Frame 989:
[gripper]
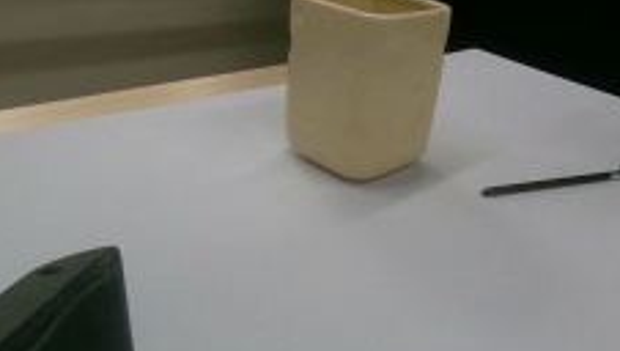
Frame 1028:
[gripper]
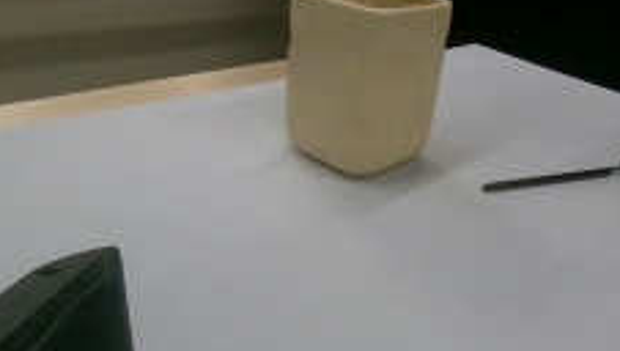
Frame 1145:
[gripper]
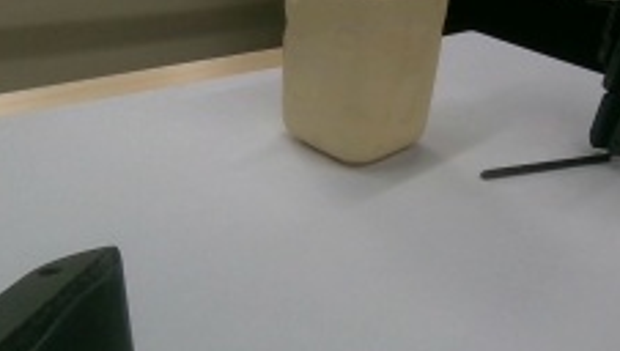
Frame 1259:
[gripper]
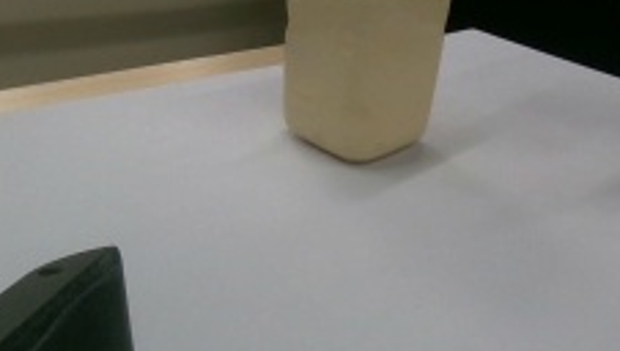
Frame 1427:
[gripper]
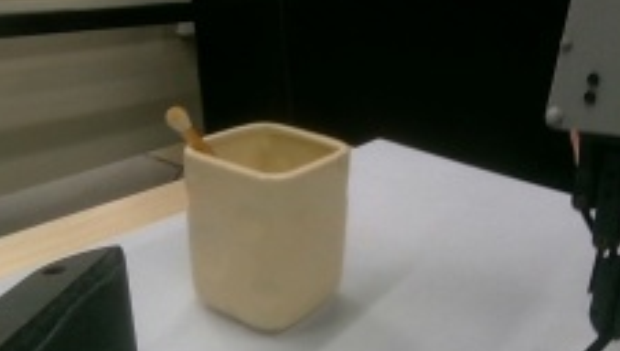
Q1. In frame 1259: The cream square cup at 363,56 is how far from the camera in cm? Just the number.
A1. 35.0

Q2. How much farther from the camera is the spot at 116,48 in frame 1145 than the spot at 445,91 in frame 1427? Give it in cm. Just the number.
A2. 52.0

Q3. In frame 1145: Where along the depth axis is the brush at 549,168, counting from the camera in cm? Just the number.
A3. 40.7

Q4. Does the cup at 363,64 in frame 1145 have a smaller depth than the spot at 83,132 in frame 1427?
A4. Yes.

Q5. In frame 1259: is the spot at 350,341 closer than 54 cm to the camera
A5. Yes.

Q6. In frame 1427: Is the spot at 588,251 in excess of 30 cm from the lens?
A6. Yes.

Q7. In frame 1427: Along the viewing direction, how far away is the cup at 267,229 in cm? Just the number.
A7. 33.8

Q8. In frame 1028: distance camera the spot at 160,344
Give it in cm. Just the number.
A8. 24.7

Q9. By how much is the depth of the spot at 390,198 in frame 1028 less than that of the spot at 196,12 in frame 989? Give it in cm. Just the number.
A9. 135.2

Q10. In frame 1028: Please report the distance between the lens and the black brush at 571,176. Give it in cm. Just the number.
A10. 41.6

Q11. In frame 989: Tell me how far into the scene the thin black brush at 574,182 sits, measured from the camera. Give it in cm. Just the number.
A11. 41.7

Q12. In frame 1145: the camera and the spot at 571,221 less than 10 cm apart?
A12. No.

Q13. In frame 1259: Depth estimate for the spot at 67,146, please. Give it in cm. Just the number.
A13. 38.5

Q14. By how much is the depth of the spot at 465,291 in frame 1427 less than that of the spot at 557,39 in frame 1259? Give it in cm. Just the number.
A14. 62.5

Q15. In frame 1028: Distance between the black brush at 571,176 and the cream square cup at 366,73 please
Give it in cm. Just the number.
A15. 17.7

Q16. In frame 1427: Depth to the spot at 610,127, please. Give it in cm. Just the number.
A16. 22.5

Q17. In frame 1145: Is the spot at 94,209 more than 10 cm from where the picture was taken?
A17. Yes.

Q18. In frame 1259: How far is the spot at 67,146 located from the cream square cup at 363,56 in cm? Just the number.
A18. 19.3

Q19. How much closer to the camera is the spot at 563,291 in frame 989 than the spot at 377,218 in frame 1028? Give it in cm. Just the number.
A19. 5.1

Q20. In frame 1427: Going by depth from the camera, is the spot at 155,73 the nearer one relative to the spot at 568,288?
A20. No.

